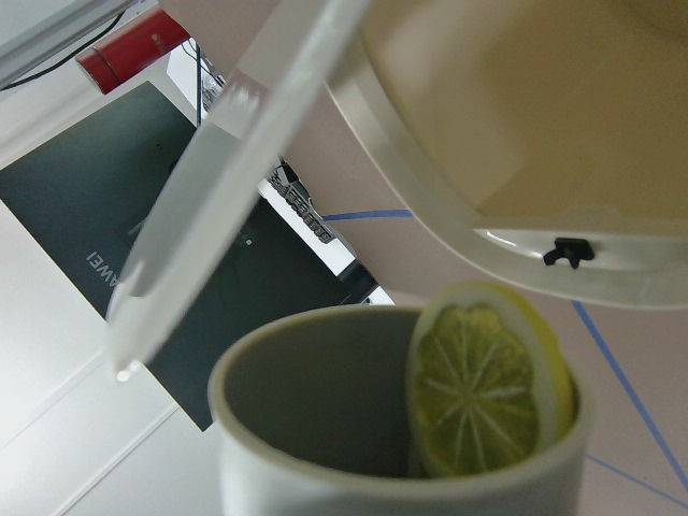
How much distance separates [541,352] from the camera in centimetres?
12.2

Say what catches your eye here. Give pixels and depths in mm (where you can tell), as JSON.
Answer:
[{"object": "lemon", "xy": [484, 392], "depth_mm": 130}, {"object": "bowl", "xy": [516, 129]}, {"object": "cup", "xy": [324, 431], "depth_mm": 152}]

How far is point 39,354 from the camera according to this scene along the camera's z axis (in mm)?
2285

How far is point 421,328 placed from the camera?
0.145 meters

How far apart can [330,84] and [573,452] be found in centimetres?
14.4

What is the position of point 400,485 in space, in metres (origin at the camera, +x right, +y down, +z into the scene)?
(0.010, 0.041, 0.090)

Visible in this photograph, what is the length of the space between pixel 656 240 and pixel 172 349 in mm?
733

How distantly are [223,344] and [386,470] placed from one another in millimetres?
653

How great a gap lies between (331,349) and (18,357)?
2605mm

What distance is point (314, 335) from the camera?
0.148 metres

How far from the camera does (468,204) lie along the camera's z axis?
19.1cm

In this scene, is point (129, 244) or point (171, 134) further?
point (171, 134)

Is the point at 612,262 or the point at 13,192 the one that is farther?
the point at 13,192

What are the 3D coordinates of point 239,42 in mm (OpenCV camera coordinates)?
(-119, -240, 557)

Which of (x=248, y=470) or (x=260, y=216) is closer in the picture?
(x=248, y=470)

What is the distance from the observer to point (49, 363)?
7.549ft

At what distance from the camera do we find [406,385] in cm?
15.1

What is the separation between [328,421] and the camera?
0.152 m
